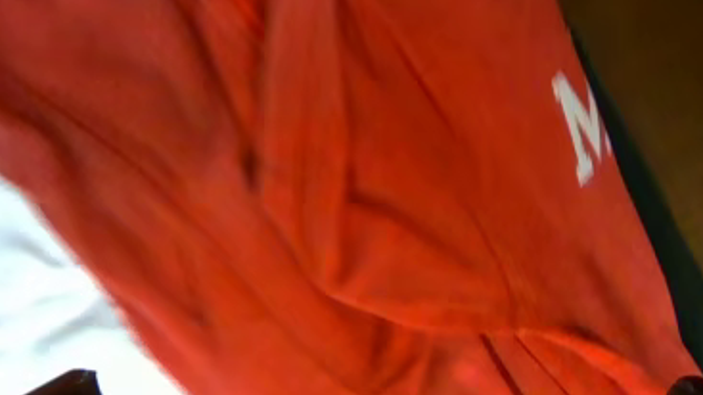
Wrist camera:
Query: Is point [648, 323] nearer than 0.54 m to the camera or not? Write 1 for yes and 0 for no.
Result: 1
Query: Tell me how far into the scene point [25, 367] sits, measured from the camera. No need to be exact.
Result: 0.25 m
Query: How far into the scene is point [213, 309], counting from the camera? No need to be exact.
Result: 0.26 m
Query: Estimate, in the real 3D scene, the distance from point [282, 263] to point [497, 261]. No need to be exact.
Result: 0.09 m
Query: How far is point [186, 286] from me, looking through this camera? No need to be exact.
Result: 0.26 m
